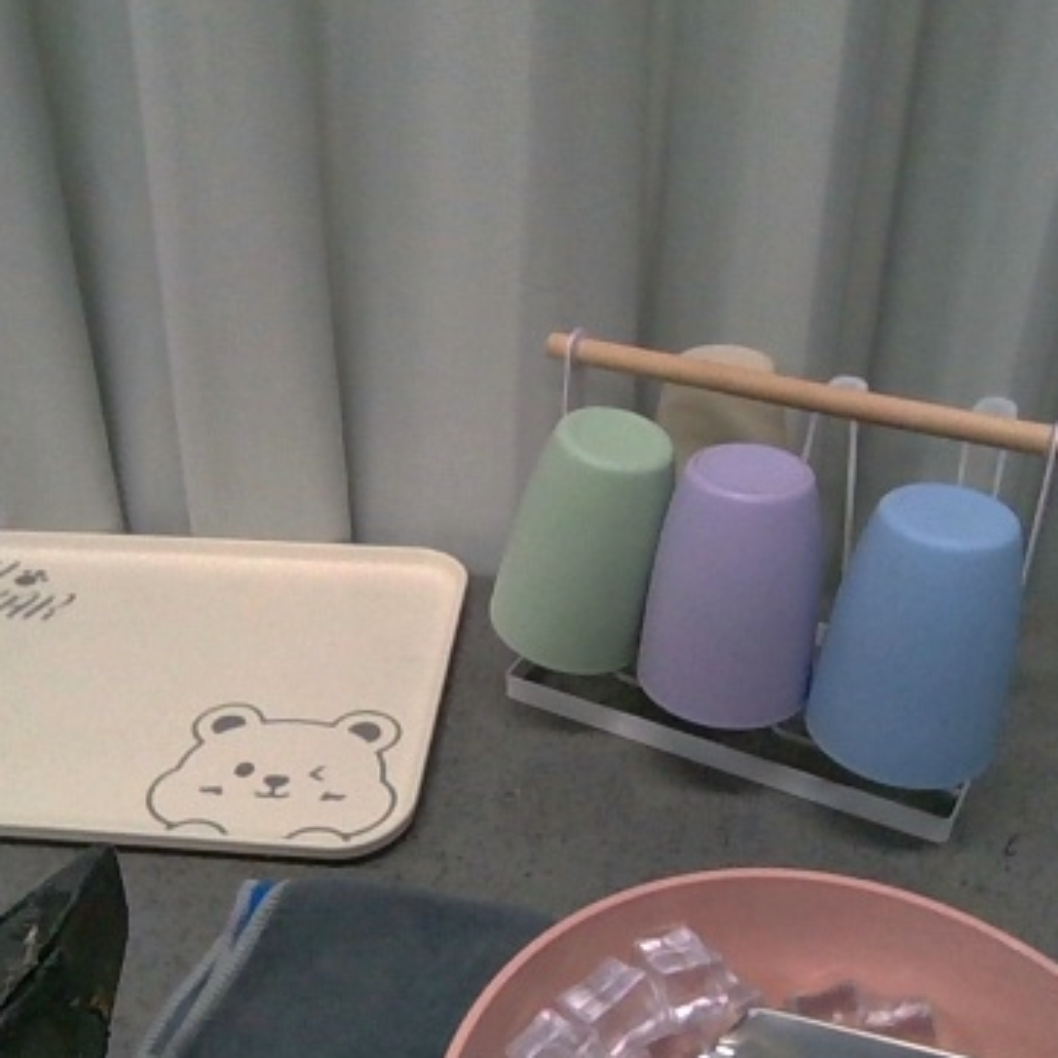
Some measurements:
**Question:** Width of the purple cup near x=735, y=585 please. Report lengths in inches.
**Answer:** It measures about 2.7 inches.

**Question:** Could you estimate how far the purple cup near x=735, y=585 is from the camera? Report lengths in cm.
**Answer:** About 47.3 centimetres.

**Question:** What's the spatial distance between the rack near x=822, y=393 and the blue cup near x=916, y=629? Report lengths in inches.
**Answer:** The distance is about 5.3 inches.

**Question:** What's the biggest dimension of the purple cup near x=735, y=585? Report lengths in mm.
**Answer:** Estimated 120 millimetres.

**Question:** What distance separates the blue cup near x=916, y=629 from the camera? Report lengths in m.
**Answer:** Depth: 0.437 metres.

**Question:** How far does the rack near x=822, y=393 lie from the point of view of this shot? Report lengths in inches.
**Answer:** Maybe 20.5 inches.

